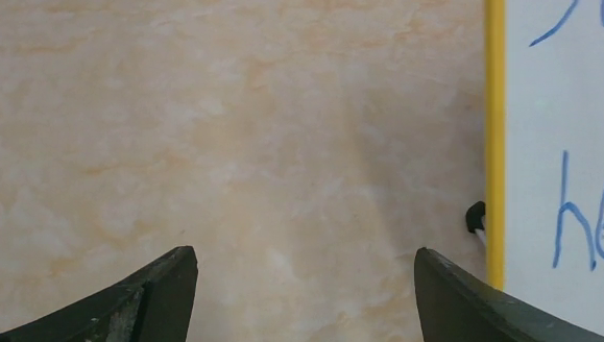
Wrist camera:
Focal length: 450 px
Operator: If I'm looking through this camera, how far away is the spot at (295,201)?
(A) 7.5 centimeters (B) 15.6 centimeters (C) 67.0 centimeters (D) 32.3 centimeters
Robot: D
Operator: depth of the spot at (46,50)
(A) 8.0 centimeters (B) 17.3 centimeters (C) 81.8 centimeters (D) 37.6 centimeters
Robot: D
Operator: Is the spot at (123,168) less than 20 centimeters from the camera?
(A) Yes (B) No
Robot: B
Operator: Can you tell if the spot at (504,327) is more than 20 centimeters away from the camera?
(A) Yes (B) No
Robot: B
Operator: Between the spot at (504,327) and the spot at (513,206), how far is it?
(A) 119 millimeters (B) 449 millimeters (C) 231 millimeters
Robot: A
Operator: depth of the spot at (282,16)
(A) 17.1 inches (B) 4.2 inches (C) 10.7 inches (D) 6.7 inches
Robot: A
